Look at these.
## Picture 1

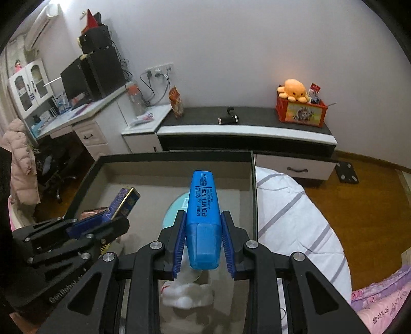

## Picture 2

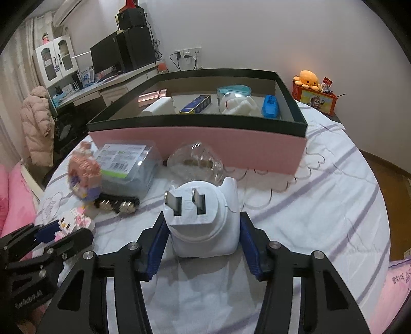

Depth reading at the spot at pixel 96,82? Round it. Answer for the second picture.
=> Around 135cm
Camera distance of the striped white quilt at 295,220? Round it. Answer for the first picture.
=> Around 18cm
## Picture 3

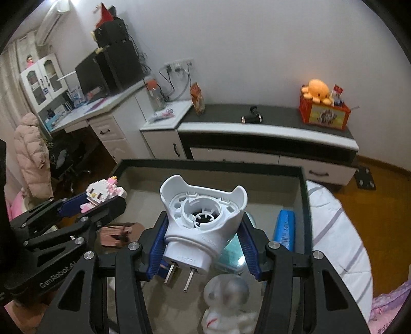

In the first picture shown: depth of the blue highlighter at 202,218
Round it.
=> Around 11cm
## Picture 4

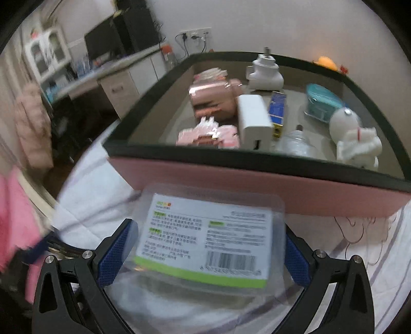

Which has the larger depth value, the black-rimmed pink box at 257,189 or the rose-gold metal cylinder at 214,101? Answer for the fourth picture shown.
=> The rose-gold metal cylinder
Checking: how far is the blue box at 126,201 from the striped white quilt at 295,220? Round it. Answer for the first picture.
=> Around 21cm
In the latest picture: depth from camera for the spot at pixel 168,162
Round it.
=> Around 9cm
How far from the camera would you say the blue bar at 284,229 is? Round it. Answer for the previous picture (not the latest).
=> Around 16cm
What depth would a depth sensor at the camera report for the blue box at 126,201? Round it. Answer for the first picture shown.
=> Around 15cm
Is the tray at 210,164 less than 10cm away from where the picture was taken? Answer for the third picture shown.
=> Nope
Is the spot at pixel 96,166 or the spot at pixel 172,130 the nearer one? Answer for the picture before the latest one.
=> The spot at pixel 172,130
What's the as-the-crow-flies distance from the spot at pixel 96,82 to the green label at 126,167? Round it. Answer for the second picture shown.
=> Around 206cm
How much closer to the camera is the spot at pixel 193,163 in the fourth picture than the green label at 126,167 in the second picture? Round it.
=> 6cm
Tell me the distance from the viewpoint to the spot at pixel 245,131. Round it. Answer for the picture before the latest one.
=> Around 84cm
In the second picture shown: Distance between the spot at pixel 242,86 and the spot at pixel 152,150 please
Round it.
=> Around 20cm
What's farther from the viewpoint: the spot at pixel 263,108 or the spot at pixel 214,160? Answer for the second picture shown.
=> The spot at pixel 263,108
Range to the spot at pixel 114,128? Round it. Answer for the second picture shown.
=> Around 17cm
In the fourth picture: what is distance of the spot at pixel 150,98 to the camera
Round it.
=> Around 14cm
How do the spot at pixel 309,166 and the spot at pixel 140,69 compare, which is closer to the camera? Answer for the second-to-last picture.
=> The spot at pixel 309,166
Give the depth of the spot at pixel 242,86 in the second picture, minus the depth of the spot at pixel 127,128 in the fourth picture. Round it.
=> 13cm
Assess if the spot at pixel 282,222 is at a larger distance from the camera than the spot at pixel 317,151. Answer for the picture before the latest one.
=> Nope
